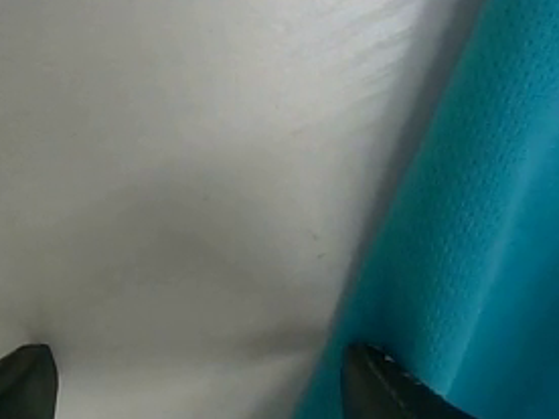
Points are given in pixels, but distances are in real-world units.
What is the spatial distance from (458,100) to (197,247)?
1.99 inches

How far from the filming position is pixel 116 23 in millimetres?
118

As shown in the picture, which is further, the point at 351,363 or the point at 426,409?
the point at 351,363

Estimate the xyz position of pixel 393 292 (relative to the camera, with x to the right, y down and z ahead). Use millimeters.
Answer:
(20, 15, 142)

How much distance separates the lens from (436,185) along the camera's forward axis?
5.23 inches

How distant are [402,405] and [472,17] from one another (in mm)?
62

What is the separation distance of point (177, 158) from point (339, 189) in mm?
29

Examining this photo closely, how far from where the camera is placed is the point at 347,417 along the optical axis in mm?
142

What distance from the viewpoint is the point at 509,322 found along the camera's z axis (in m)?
0.159

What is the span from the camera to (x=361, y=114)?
0.133 metres

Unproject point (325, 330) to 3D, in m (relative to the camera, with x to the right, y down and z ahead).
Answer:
(0.009, 0.024, 0.156)

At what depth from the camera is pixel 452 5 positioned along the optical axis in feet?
0.414

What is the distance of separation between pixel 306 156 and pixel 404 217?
20 mm

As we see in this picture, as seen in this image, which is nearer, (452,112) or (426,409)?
(426,409)

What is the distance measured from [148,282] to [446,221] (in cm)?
5.3

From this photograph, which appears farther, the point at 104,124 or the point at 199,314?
the point at 199,314

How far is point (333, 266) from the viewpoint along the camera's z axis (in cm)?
14.8

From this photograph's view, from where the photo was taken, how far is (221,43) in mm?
122

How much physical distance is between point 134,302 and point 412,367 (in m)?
0.053

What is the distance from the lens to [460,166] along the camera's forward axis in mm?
130

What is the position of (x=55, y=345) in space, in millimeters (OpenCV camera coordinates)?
(-43, 26, 146)
